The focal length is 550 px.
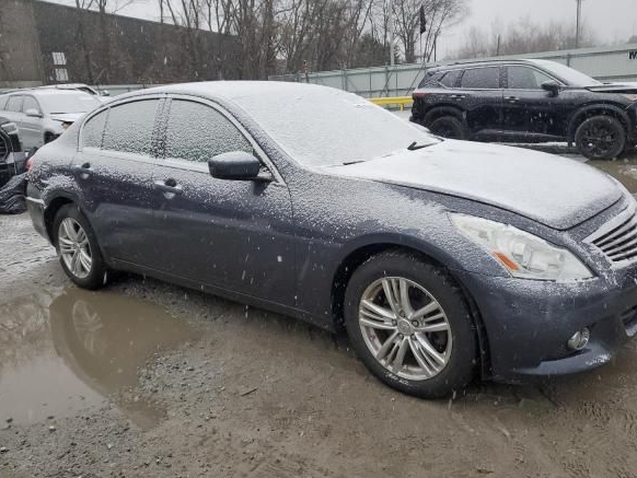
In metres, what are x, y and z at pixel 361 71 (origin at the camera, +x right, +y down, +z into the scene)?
(1.76, -6.82, 22.17)

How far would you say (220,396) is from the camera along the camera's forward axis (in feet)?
9.60

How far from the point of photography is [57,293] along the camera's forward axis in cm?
461

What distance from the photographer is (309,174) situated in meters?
3.02

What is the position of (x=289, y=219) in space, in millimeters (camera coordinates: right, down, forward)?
(-160, -109, 3021)

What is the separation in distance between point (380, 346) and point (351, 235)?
0.61 metres

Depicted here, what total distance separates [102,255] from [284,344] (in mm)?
1838

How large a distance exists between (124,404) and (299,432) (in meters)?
1.00

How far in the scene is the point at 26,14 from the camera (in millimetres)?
39662

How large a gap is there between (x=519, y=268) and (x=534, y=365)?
0.45 meters

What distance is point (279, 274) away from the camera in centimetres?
315

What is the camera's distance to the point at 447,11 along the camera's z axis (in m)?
60.1

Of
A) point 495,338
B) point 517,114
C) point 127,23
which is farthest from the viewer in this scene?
point 127,23

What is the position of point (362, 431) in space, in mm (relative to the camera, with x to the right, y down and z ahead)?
(207, 898, 2550)

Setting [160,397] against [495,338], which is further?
[160,397]

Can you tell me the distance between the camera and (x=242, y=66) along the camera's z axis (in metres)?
30.6

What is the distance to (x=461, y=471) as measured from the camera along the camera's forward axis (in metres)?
2.26

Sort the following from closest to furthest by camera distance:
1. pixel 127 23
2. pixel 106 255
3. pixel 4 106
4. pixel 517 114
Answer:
pixel 106 255
pixel 517 114
pixel 4 106
pixel 127 23

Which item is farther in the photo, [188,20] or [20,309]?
[188,20]

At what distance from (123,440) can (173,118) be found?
83.6 inches

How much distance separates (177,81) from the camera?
113 ft

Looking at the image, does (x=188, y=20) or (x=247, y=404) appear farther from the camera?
(x=188, y=20)

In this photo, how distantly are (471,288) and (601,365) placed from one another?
2.25 feet
